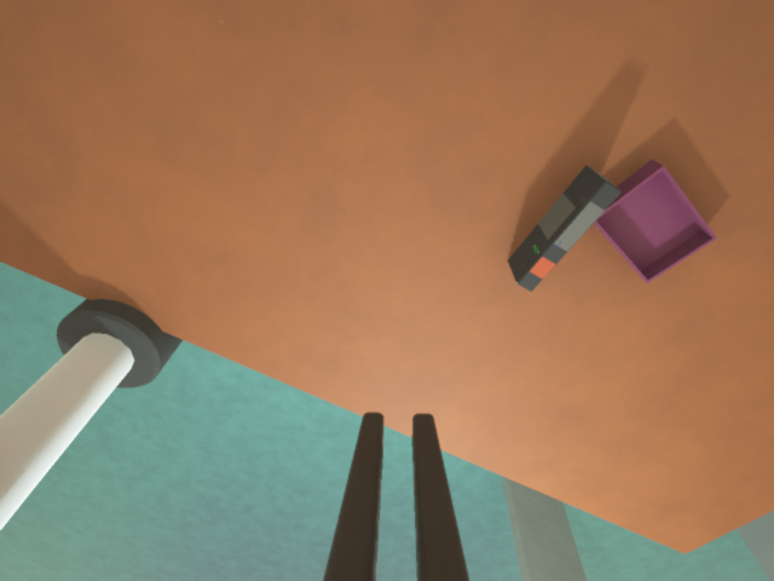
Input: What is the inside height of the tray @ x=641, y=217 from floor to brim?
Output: 1.3 centimetres
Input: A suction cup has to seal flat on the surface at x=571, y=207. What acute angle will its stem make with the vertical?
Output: 90°
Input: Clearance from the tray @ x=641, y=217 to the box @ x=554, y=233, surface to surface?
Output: 0.9 centimetres
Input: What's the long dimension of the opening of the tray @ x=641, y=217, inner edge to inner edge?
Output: 6.8 centimetres
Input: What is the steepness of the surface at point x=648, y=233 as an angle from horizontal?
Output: 0°
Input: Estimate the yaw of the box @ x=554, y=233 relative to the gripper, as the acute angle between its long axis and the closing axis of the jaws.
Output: 61°
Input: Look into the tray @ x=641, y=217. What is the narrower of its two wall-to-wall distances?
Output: 4.7 centimetres
